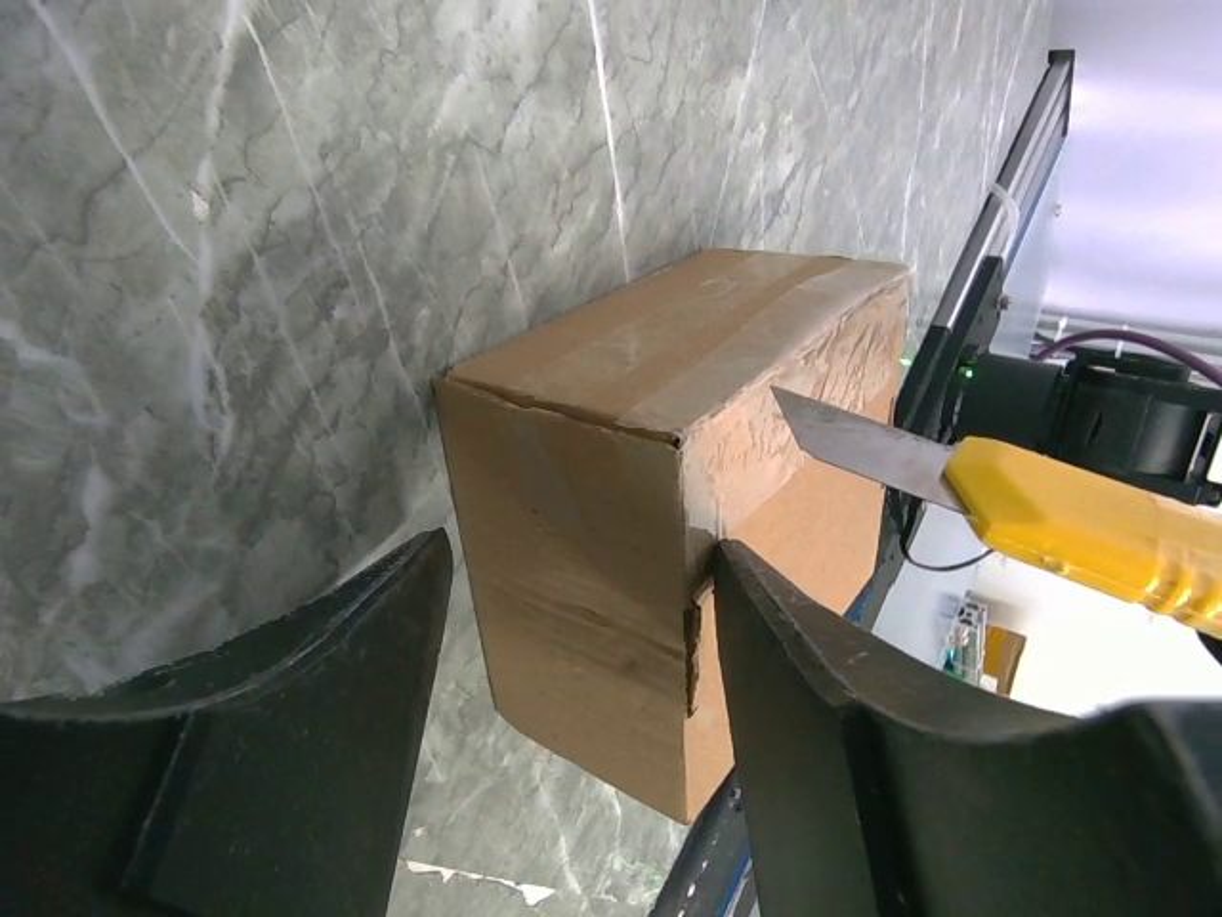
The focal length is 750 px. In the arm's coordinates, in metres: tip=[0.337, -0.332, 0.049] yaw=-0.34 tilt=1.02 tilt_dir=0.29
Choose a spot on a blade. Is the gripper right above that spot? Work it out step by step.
Blade: at (884, 453)
Going straight down, the gripper lands at: (578, 552)
Error right in the image ~ 0.013 m
Error up in the image ~ 0.028 m
Image right, in the arm's axes = (cos(yaw), sin(yaw)) = (cos(-0.34), sin(-0.34)) = (0.943, -0.333)
Image up, in the arm's axes = (-sin(yaw), cos(yaw)) = (0.333, 0.943)
Move = error right * image right + error up * image up = 0.013 * (0.943, -0.333) + 0.028 * (0.333, 0.943) = (0.022, 0.022) m
New position = tip + move = (0.337, -0.332) + (0.022, 0.022) = (0.359, -0.310) m
Distance to move = sqrt(0.022**2 + 0.022**2) = 0.031 m
Lined up (within 0.02 m)? 0.031 >= 0.02, so no
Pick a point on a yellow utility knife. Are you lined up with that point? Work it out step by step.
Yellow utility knife: at (1148, 549)
Going straight down, the gripper lands at: (578, 552)
Error right in the image ~ 0.014 m
Error up in the image ~ 0.022 m
Image right, in the arm's axes = (cos(yaw), sin(yaw)) = (cos(-0.34), sin(-0.34)) = (0.943, -0.333)
Image up, in the arm's axes = (-sin(yaw), cos(yaw)) = (0.333, 0.943)
Move = error right * image right + error up * image up = 0.014 * (0.943, -0.333) + 0.022 * (0.333, 0.943) = (0.021, 0.016) m
New position = tip + move = (0.337, -0.332) + (0.021, 0.016) = (0.358, -0.316) m
Distance to move = sqrt(0.021**2 + 0.016**2) = 0.026 m
Lined up (within 0.02 m)? 0.026 >= 0.02, so no
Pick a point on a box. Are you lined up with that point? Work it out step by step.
Box: at (617, 440)
Going straight down, the gripper lands at: (578, 552)
Error right in the image ~ -0.007 m (measured in the arm's xy plane; from this camera angle, the point appears right of the landing spot)
Error up in the image ~ 0.028 m
Image right, in the arm's axes = (cos(yaw), sin(yaw)) = (cos(-0.34), sin(-0.34)) = (0.943, -0.333)
Image up, in the arm's axes = (-sin(yaw), cos(yaw)) = (0.333, 0.943)
Move = error right * image right + error up * image up = -0.007 * (0.943, -0.333) + 0.028 * (0.333, 0.943) = (0.003, 0.029) m
New position = tip + move = (0.337, -0.332) + (0.003, 0.029) = (0.340, -0.303) m
Distance to move = sqrt(0.003**2 + 0.029**2) = 0.029 m
Lined up (within 0.02 m)? 0.029 >= 0.02, so no
